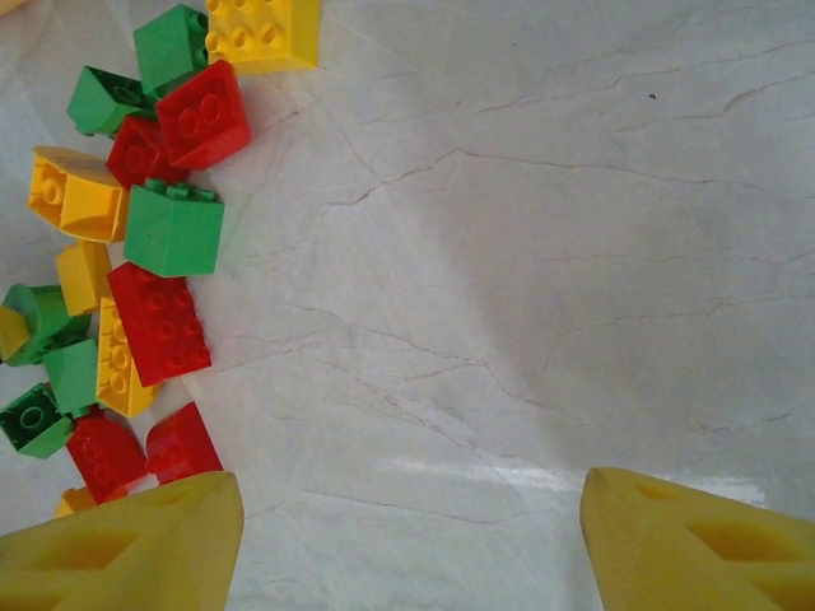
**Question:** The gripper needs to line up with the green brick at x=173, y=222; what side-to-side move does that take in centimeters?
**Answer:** left: 11.0

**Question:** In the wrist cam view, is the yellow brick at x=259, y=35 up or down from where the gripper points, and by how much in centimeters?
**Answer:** up: 8.3

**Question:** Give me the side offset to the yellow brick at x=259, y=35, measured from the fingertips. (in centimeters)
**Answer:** left: 6.3

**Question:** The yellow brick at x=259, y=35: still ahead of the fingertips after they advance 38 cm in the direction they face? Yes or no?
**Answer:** No.

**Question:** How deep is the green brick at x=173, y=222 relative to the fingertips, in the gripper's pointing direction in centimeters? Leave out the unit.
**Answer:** 16.1

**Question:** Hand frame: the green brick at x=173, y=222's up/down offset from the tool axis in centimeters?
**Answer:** up: 0.5

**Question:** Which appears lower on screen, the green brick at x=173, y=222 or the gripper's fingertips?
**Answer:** The gripper's fingertips.

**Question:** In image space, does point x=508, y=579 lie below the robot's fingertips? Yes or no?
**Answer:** Yes.

